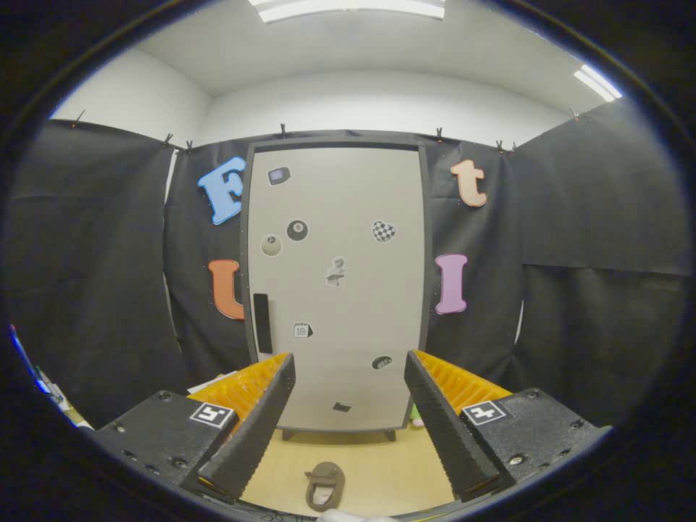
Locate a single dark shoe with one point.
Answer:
(325, 486)

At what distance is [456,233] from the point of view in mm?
1029

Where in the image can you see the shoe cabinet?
(336,290)

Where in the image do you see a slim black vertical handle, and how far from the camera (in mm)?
[262,322], 412 mm

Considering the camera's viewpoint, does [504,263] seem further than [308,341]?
Yes

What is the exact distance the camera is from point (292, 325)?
1.388 feet

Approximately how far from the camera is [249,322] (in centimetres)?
41.2

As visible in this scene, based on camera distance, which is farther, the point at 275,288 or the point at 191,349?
the point at 191,349

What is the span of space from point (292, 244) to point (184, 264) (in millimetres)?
879

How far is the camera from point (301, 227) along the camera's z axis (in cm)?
41.9

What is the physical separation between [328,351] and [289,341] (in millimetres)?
80

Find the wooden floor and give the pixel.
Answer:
[379, 464]

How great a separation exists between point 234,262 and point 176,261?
0.335 m

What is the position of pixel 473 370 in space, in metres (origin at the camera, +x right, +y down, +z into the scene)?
(0.694, 0.684, 1.012)

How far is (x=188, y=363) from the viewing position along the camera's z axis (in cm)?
95.5

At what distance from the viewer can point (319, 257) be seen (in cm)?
42.3

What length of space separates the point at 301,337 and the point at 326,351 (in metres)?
0.060

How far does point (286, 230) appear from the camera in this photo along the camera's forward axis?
417 millimetres

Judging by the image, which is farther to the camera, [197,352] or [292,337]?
[197,352]

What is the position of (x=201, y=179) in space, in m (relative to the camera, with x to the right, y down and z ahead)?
(-0.770, -0.501, 0.987)

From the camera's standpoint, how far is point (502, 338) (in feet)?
3.298
